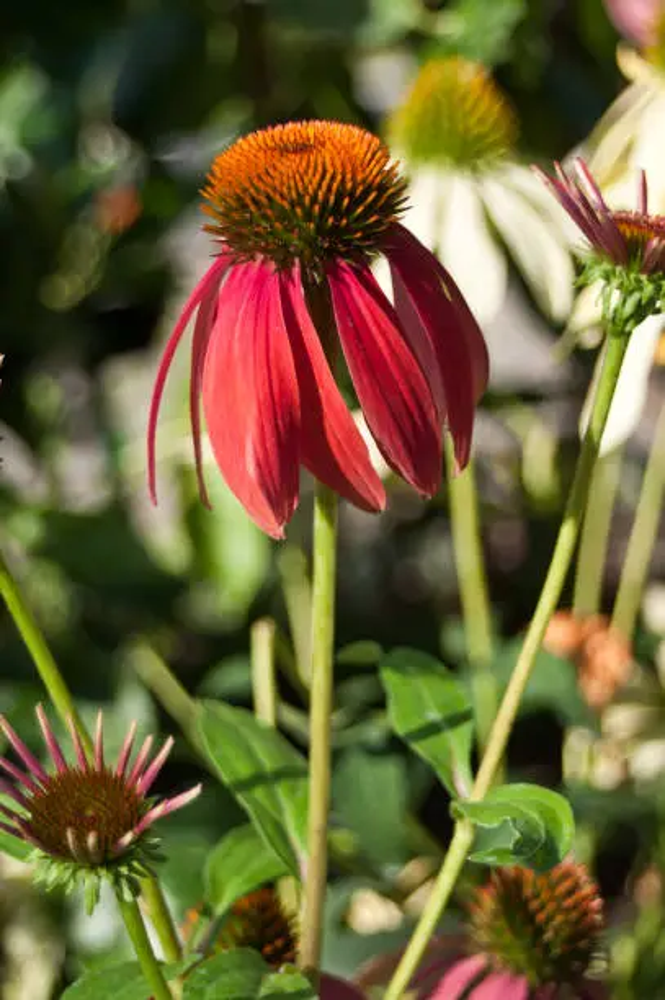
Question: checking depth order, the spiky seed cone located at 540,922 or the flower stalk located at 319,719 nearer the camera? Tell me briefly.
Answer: I'd say the flower stalk.

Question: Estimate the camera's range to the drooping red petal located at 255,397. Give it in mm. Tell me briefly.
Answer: Approximately 420 mm.

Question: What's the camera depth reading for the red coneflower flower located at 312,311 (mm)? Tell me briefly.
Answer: 439 mm from the camera.

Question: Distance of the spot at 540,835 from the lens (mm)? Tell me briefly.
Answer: Roughly 429 mm.

